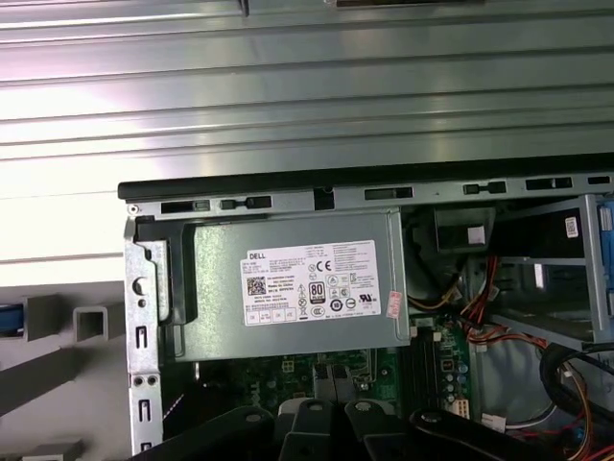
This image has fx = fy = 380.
Prompt: Where along the depth axis is the spot at 193,116, counting from the camera?
Response: 0.381 m

Prompt: distance camera the spot at 45,60
Response: 0.382 m

Prompt: The spot at 311,254 vs the spot at 492,148, which is nearer the lens?
Response: the spot at 311,254

Prompt: Would you say the spot at 159,140 sits under 0.3 m away from the camera? True or false?
Response: false

Prompt: What distance is there between the spot at 492,148 and the spot at 159,140?
Response: 0.337 m

Prompt: Estimate the camera's range to the spot at 278,376.
Response: 0.347 m

Prompt: Please verify whether the lens is less than 0.9 m from the spot at 396,396. True or false?
Response: true

